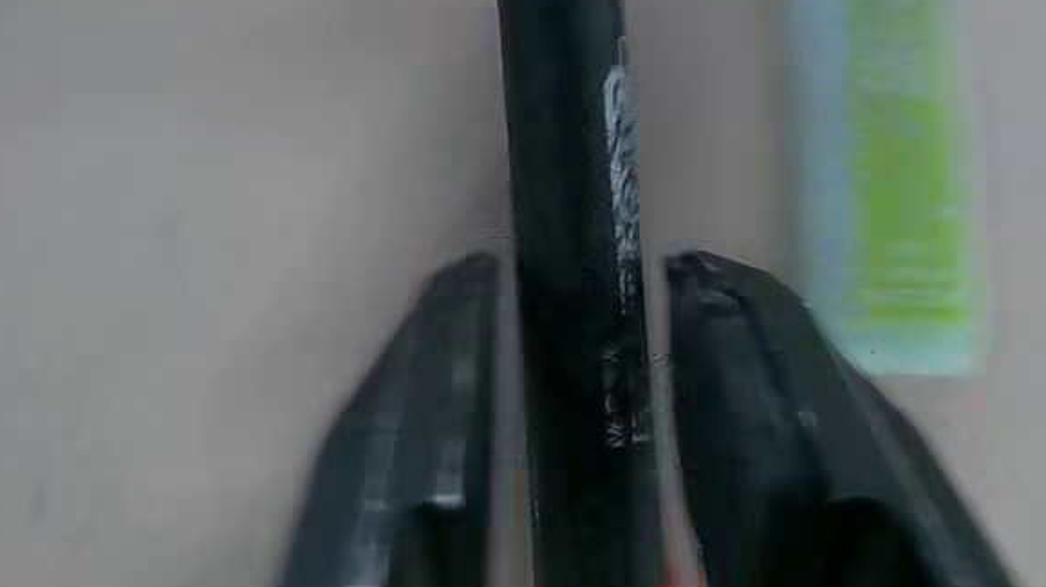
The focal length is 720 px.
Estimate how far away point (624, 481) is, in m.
0.092
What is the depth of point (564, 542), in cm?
9.2
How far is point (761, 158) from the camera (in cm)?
11.0
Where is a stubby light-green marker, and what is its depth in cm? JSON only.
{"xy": [887, 235], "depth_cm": 10.5}
